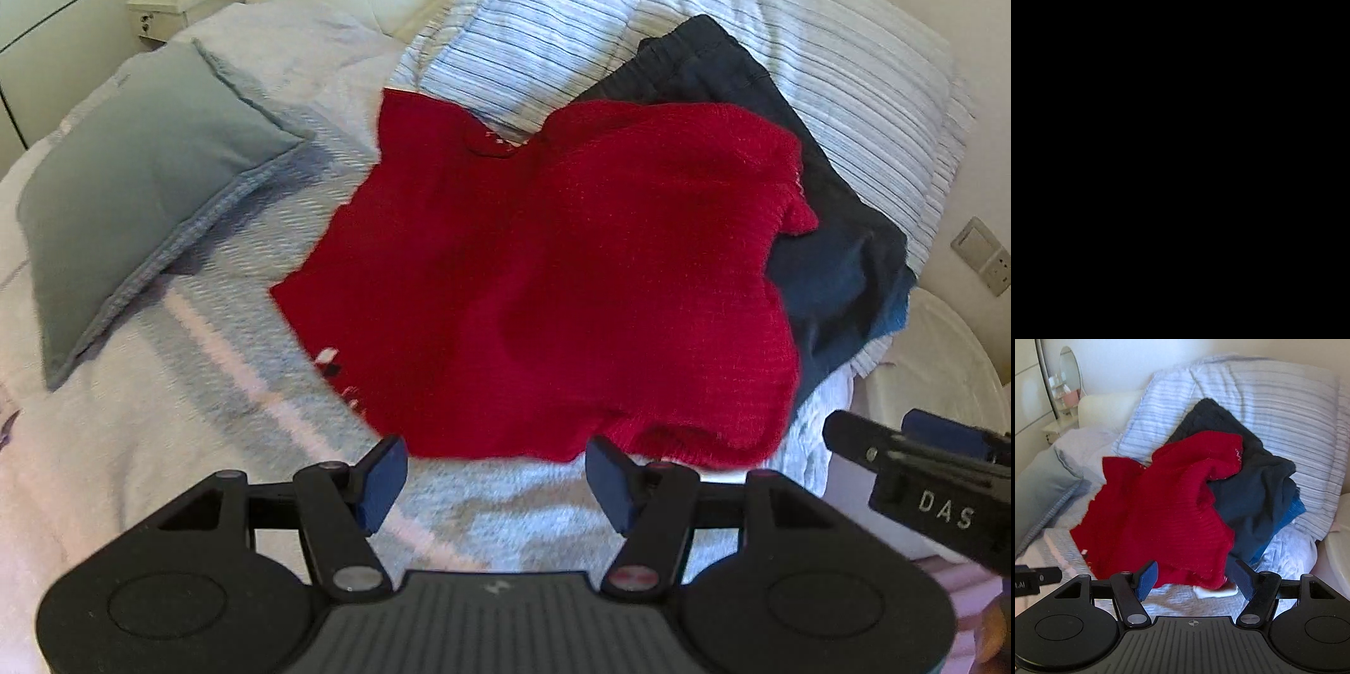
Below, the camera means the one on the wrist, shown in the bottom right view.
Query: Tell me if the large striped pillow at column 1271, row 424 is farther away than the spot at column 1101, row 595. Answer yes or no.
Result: Yes
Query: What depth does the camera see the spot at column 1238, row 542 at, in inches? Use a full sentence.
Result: Along the camera's viewing axis, the spot at column 1238, row 542 is 11.7 in out.
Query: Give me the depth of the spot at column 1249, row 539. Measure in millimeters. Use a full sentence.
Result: Relative to the camera, the spot at column 1249, row 539 sits at a depth of 299 mm.
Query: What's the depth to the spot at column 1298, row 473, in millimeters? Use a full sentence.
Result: From the lens, the spot at column 1298, row 473 is about 396 mm away.
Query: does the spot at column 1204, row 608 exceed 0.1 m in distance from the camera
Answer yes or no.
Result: Yes
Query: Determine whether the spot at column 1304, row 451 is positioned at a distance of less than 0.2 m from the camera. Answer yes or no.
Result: No
